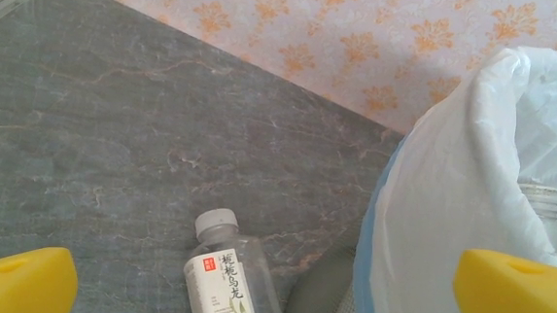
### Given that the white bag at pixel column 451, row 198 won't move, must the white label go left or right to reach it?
Right.

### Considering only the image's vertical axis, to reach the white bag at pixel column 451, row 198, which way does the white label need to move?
Up.

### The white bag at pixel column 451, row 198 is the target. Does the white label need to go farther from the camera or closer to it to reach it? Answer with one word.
Closer.

